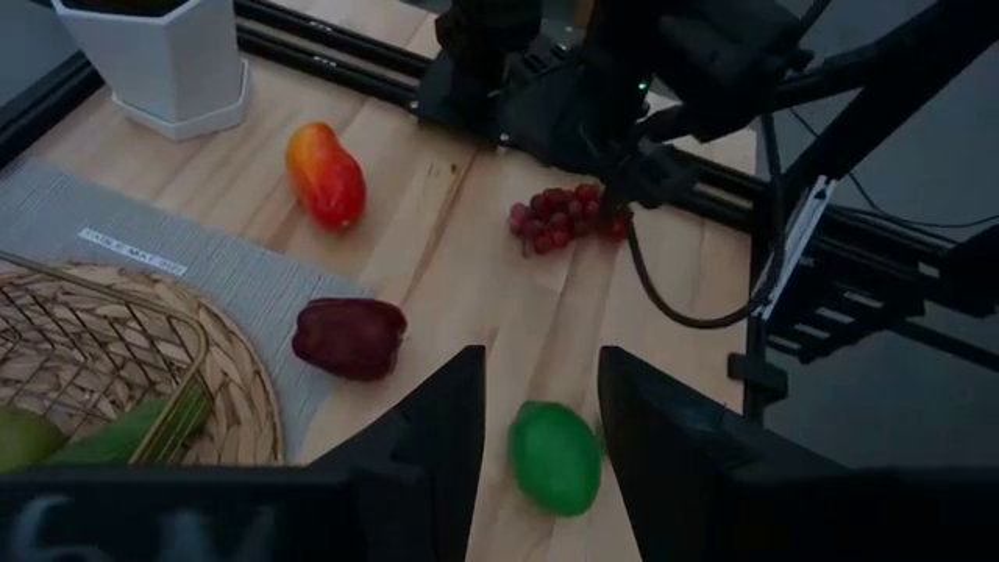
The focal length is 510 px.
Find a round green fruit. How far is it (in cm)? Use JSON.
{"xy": [553, 442], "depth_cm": 37.3}
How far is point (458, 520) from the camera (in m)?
0.076
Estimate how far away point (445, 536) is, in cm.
6.7
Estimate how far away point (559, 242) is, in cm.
50.4
